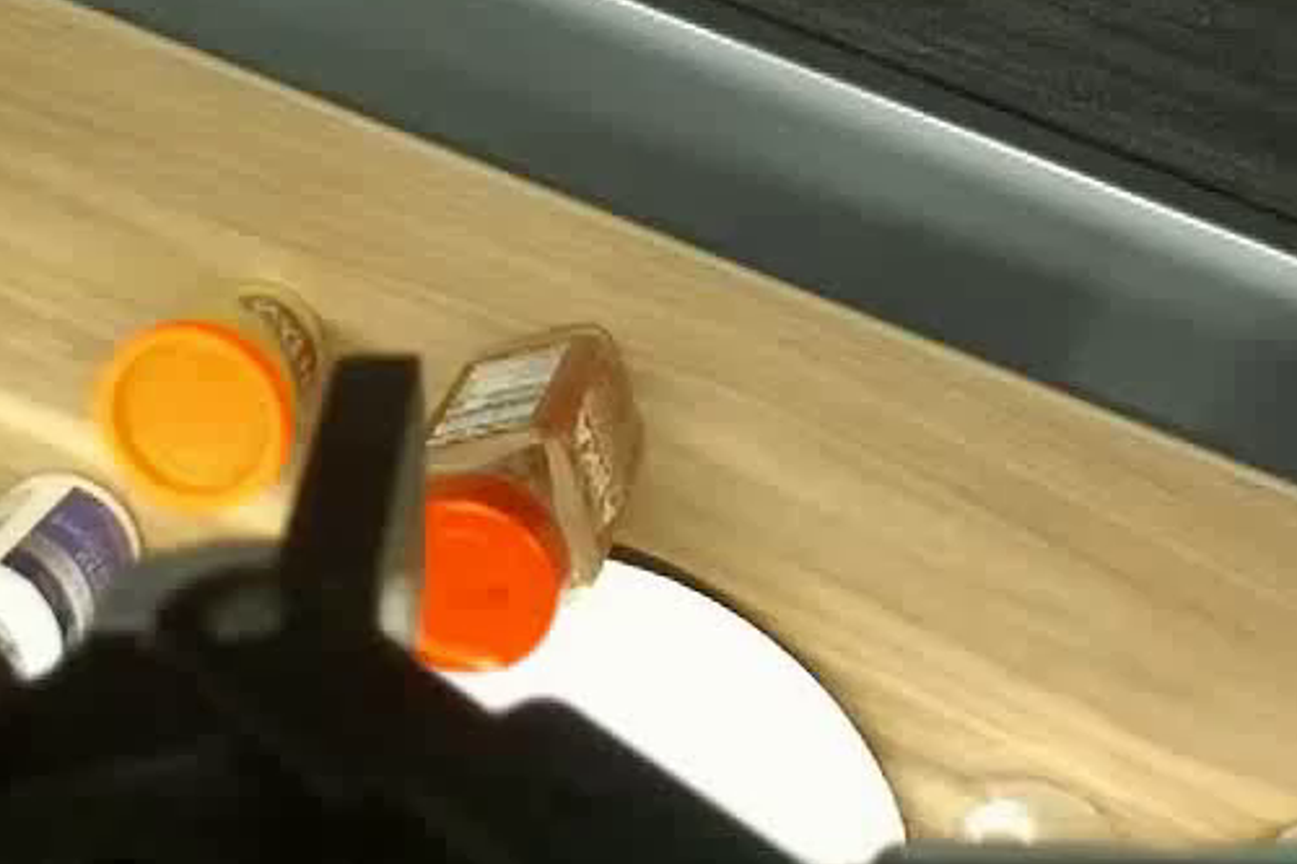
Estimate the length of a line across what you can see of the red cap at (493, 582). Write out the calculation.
Real size ≈ 4.1 cm
Endpoints: (489, 667), (498, 480)
Size in the image = √((498 - 489)² + (667 - 480)²) = 187 px
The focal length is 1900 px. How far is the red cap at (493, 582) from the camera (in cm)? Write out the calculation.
Depth = focal length · real size / size in the image = 1900 · 4.1 / 187 = 41.7 cm
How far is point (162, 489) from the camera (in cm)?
49.2
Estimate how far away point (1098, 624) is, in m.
0.51
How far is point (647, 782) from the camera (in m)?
0.09
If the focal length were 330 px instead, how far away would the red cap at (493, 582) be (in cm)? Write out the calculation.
Depth = focal length · real size / size in the image = 330 · 4.1 / 187 = 7.2 cm
